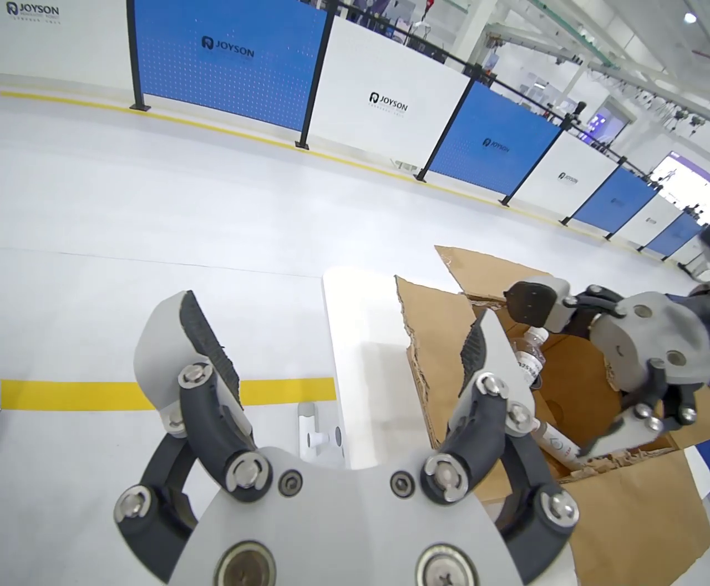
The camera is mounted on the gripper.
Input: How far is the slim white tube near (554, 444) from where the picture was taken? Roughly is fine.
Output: ~42 cm
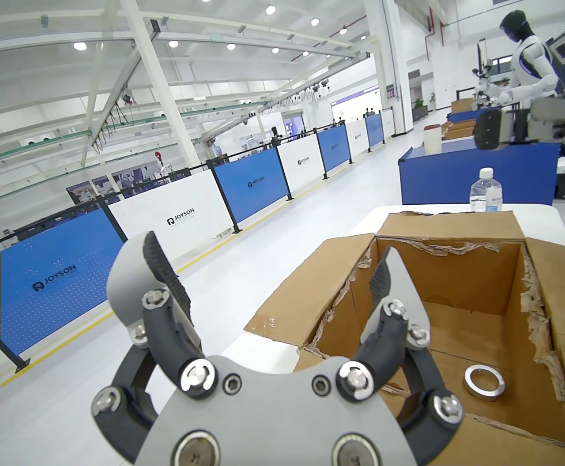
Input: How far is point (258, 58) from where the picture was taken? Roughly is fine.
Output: ~763 cm
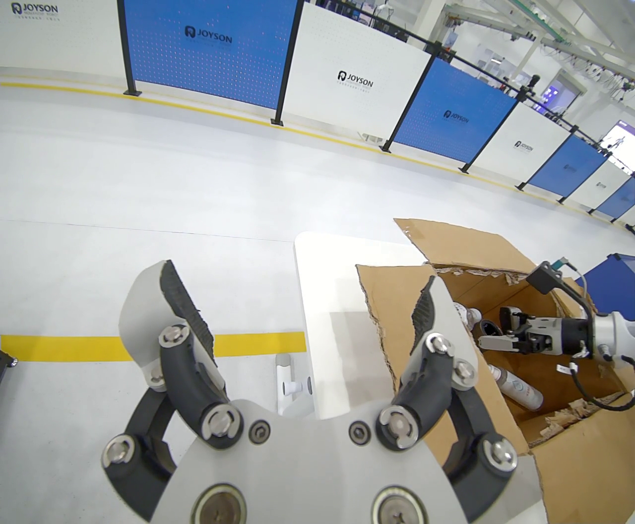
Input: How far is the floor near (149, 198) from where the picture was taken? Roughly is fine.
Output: ~139 cm
